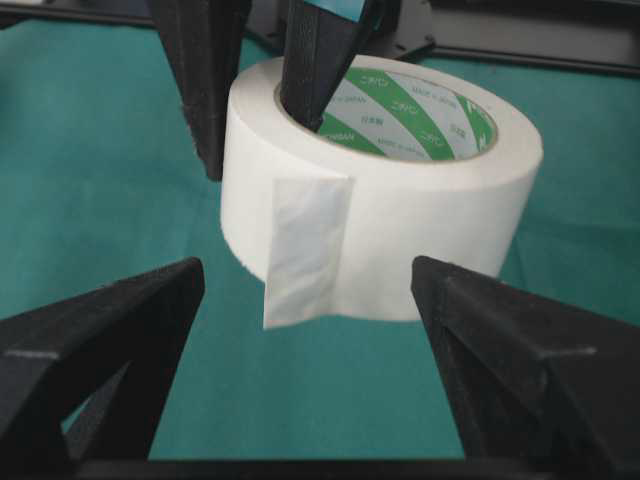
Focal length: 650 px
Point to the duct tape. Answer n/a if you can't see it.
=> x=430, y=210
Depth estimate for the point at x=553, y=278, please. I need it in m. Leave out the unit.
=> 0.481
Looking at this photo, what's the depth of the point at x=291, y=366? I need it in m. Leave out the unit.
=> 0.401
